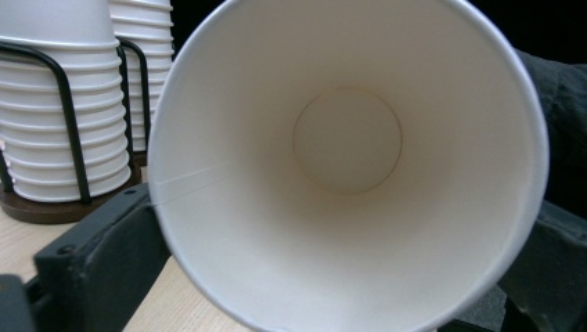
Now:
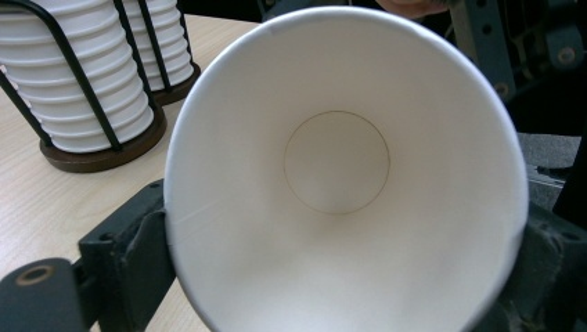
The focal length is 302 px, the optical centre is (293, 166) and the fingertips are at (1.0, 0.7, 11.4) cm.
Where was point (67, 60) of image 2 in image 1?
[63, 109]
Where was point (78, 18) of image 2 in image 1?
[85, 76]
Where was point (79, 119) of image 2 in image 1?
[55, 167]
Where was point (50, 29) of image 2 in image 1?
[57, 80]
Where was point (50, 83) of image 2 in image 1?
[37, 129]
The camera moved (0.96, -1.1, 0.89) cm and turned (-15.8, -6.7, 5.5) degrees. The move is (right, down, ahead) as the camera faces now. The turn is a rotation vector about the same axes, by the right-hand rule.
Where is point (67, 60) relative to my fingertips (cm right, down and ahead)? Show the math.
Match in image 1: (63, 109)
Lens distortion: small
Corrected for the turn = (63, 109) rotated by (15.8, 6.7, -5.5) degrees = (91, 46)
Disparity in x = 91 - 67 = 24 px
Pixels from centre = 91 - 293 = -202 px
Depth = (focal length * move right - pixels from centre * move ahead) / disparity = (302 * 0.96 - (-202) * 0.89) / 24 = (289.92 - (-179.78)) / 24 = 469.7 / 24 = 19.6 cm
Right of the camera: about -14.9 cm
Down from the camera: about -7.0 cm
Offset = (right, down, depth) - fingertips = (-14.9, -7.0, 19.6) - (1.0, 0.7, 11.4) = (-15.9, -7.7, 8.2) cm
Between the fingers? no
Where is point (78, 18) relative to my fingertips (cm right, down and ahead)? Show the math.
Match in image 1: (85, 76)
Lens distortion: small
Corrected for the turn = (85, 76) rotated by (15.8, 6.7, -5.5) degrees = (101, 7)
Disparity in x = 101 - 78 = 23 px
Pixels from centre = 101 - 293 = -192 px
Depth = (focal length * move right - pixels from centre * move ahead) / disparity = (302 * 0.96 - (-192) * 0.89) / 23 = (289.92 - (-170.88)) / 23 = 460.8 / 23 = 20.0 cm
Right of the camera: about -14.5 cm
Down from the camera: about -9.9 cm
Offset = (right, down, depth) - fingertips = (-14.5, -9.9, 20.0) - (1.0, 0.7, 11.4) = (-15.5, -10.6, 8.6) cm
Between the fingers? no
